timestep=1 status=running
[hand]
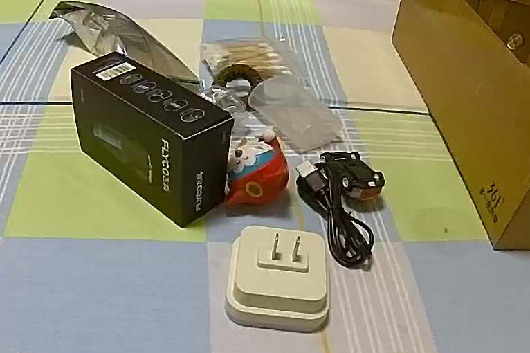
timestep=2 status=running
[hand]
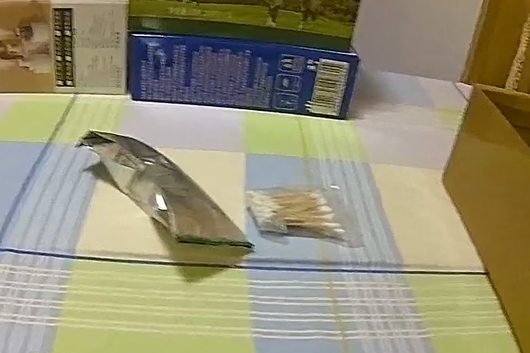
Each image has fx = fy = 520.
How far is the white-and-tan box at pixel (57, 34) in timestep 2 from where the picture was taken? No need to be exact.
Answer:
Approximately 0.58 metres.
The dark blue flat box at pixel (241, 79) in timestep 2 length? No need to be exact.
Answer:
Approximately 0.28 metres.
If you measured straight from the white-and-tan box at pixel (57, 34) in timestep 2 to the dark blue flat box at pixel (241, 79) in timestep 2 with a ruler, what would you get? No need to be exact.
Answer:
Approximately 0.23 metres.
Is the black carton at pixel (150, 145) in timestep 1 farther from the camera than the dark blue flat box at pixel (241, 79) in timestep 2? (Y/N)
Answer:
N.
